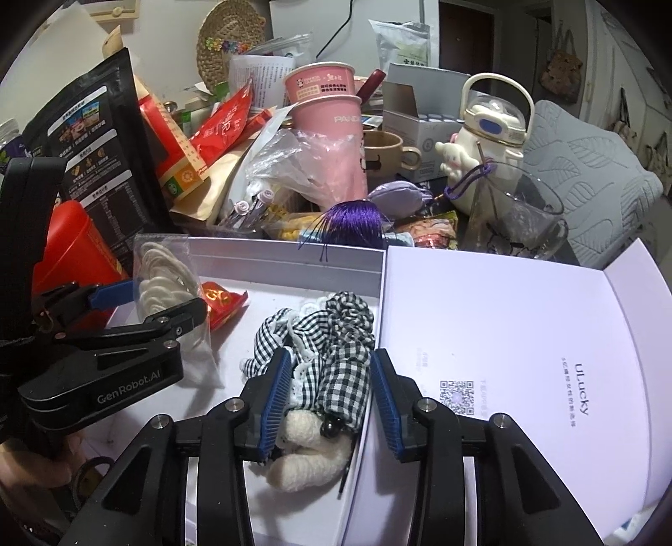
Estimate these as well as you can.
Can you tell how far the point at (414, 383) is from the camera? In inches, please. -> about 3.7 inches
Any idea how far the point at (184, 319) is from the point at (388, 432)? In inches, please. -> about 4.8 inches
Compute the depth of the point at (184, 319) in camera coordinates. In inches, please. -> about 5.2 inches
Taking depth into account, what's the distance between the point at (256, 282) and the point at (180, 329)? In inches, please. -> about 4.7 inches
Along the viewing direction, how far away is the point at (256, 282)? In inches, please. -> about 9.6 inches
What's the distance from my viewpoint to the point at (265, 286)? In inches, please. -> about 9.5 inches
